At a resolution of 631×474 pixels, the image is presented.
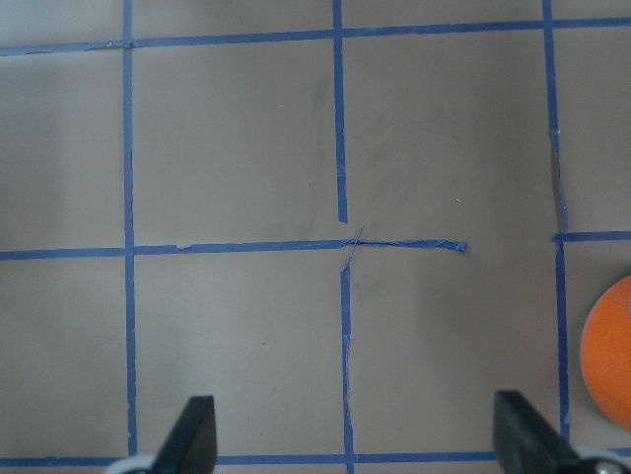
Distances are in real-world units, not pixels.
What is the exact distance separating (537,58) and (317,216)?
30.2cm

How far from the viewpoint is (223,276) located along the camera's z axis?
52.0 centimetres

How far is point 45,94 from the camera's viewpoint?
530mm

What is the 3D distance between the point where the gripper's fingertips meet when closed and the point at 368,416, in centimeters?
38.1

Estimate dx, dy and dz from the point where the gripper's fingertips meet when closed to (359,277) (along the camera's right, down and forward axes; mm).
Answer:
(36, -14, 354)

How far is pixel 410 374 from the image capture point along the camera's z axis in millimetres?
510

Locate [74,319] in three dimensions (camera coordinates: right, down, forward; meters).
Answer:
(-0.278, 0.093, 0.525)

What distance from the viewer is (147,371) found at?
0.52 metres

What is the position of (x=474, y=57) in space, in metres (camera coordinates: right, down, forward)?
(0.177, -0.202, 0.512)

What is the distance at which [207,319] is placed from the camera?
52.0 centimetres

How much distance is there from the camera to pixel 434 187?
20.17 inches

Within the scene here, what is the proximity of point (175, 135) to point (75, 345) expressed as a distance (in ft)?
0.87

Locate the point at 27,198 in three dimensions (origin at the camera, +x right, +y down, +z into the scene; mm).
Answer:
(-335, -46, 529)

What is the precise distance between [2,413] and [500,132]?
65.3 centimetres

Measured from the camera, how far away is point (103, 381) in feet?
1.72

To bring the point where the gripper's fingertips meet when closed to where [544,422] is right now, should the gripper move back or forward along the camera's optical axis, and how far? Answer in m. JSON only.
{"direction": "back", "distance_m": 0.037}

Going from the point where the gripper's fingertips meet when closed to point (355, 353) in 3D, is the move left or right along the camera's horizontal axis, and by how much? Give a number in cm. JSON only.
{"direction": "right", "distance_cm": 3.1}

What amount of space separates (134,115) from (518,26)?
0.45 m

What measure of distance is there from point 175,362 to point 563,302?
17.27 inches

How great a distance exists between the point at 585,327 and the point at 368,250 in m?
0.24

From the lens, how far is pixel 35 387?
0.53 metres

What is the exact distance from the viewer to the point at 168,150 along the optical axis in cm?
52.4
